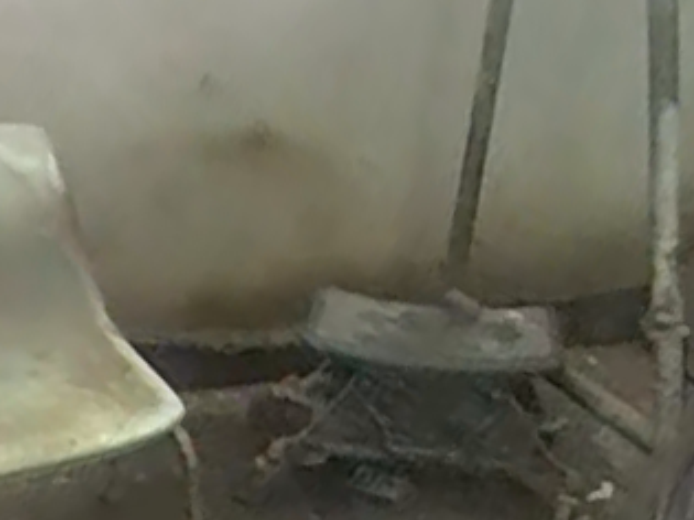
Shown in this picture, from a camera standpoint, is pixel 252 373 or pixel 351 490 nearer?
pixel 351 490

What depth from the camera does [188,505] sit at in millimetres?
2206

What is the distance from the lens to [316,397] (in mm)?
2610

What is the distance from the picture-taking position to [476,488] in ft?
7.808

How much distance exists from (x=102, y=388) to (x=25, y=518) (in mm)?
397

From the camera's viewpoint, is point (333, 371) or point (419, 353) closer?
point (419, 353)

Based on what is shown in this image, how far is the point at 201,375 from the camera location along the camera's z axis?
110.91 inches

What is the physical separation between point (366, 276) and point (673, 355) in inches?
32.98

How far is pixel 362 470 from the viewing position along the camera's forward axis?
2418 millimetres

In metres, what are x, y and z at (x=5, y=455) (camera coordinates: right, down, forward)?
(-0.456, 0.261, 1.745)

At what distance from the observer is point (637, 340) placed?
266.9cm

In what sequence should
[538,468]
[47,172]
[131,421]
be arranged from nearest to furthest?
[131,421] < [47,172] < [538,468]

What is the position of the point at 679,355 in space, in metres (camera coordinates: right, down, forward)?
(0.528, 0.152, 2.120)

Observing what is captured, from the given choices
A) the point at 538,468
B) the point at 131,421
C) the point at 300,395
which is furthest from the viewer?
the point at 300,395

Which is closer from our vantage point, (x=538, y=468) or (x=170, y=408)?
(x=170, y=408)

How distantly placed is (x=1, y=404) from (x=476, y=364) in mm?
838

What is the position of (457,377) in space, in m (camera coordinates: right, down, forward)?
(0.193, 0.207, 2.322)

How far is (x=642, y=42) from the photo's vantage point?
2.442 m

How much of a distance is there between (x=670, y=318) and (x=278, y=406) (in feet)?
2.857

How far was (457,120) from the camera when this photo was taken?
9.653 ft

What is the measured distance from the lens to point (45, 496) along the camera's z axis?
87.30 inches

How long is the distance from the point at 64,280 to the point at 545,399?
881 millimetres

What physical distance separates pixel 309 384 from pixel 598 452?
1.970ft
